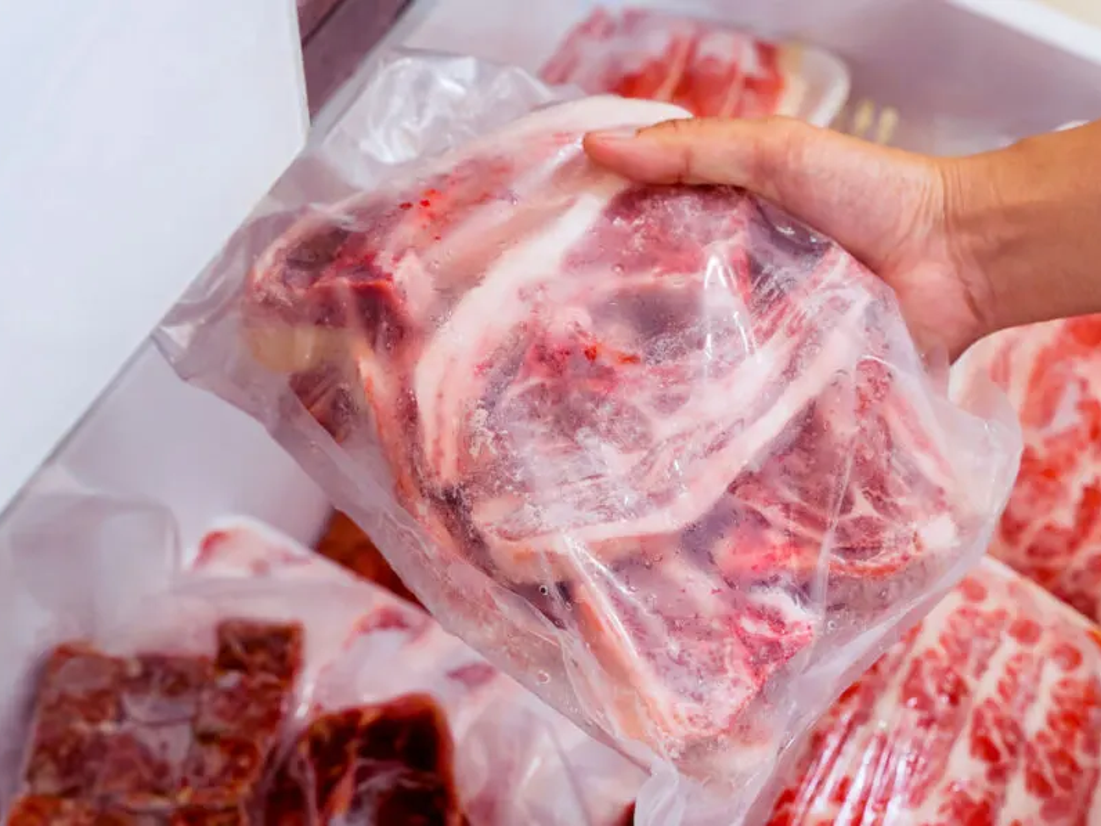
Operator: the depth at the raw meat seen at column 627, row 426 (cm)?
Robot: The depth is 49.0 cm.
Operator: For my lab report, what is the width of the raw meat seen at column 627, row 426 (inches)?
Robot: Approximately 6.4 in.
